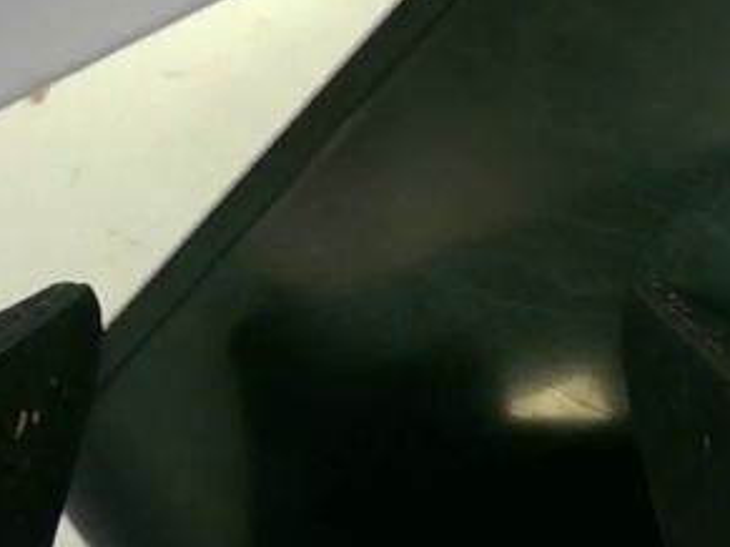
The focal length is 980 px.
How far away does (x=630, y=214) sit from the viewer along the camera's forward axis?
15.2cm

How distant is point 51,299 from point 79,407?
0.018 m

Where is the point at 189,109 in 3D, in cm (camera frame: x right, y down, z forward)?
(-7.0, -6.6, 39.2)

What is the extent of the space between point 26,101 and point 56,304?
31.0cm

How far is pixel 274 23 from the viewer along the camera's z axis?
15.11 inches

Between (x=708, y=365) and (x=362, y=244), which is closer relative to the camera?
(x=708, y=365)

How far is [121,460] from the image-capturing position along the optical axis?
179mm

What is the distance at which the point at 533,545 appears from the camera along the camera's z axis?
0.500 ft

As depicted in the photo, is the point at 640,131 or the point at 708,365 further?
the point at 640,131

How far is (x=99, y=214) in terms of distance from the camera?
15.79 inches

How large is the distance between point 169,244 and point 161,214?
13 millimetres

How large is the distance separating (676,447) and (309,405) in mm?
64

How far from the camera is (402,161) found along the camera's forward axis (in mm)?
165

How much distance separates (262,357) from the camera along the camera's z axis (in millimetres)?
171

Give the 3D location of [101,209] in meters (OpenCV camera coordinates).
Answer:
(-0.107, -0.026, 0.401)

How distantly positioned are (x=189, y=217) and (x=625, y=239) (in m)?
0.260

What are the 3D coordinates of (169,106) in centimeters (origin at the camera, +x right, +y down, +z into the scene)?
(-7.9, -6.8, 39.5)

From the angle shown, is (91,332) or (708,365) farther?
(91,332)

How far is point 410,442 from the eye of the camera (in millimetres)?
160

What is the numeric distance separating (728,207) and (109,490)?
11.8 cm

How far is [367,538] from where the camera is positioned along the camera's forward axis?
0.529 ft
